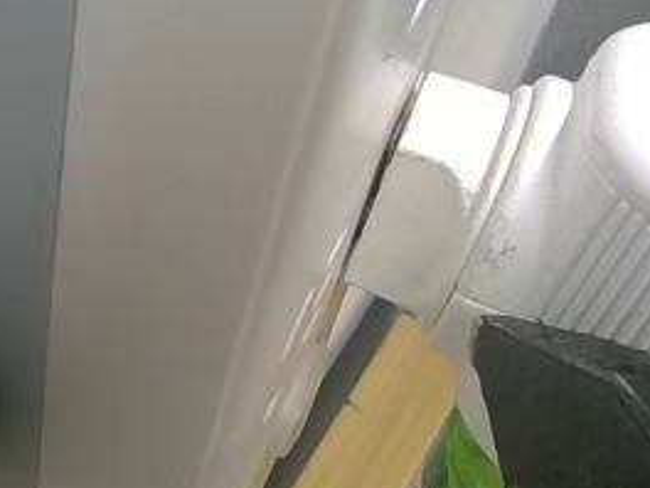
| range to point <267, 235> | 3 in |
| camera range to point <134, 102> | 3 in |
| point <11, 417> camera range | 3 in |
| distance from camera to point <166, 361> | 3 in |
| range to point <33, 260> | 3 in |
